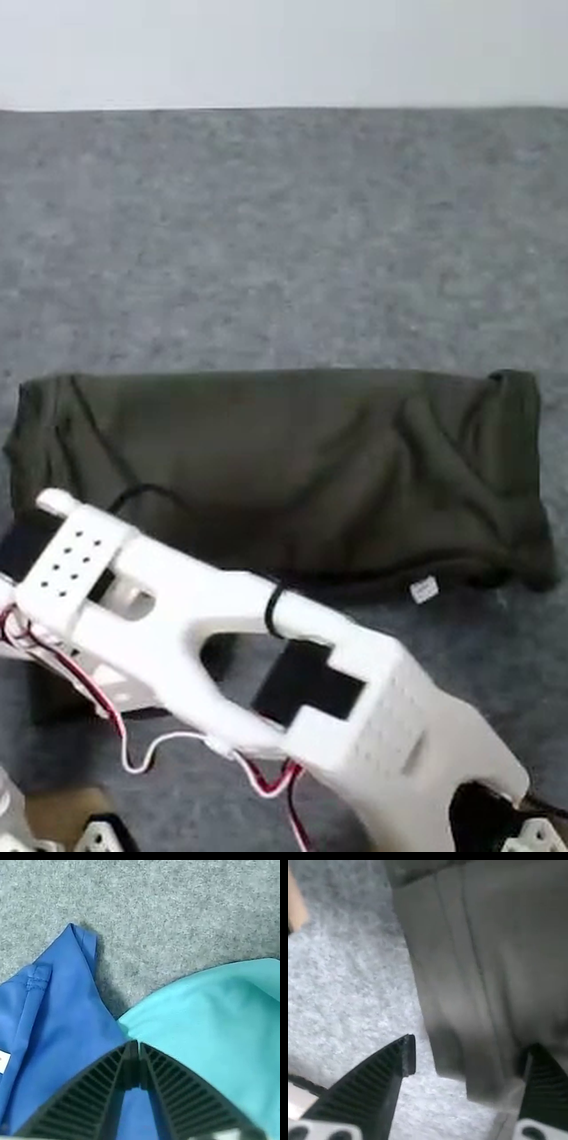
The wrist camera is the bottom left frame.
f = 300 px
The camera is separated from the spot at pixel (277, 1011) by 20.2 cm.
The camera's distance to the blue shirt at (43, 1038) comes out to 22.8 cm.
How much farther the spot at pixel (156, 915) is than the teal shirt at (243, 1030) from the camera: 3.5 cm.
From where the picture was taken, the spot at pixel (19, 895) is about 25.7 cm away.
